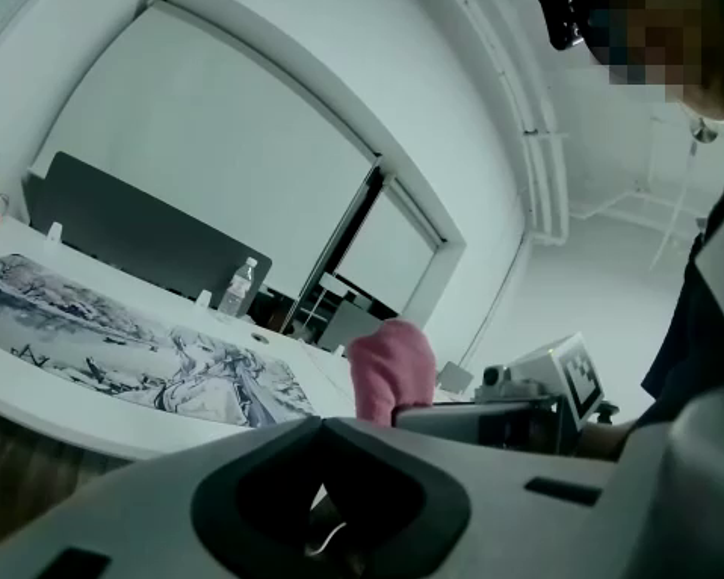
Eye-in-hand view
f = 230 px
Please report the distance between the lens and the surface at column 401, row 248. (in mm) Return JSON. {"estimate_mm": 1515}
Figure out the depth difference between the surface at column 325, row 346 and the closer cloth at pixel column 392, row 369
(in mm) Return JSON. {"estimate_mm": 859}
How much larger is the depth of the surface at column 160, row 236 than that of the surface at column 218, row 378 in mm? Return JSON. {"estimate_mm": 145}
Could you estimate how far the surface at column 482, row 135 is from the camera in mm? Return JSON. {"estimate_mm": 1466}
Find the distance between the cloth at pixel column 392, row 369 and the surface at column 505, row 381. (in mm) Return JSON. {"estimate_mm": 123}
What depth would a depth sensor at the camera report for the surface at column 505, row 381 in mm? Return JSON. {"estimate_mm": 189}
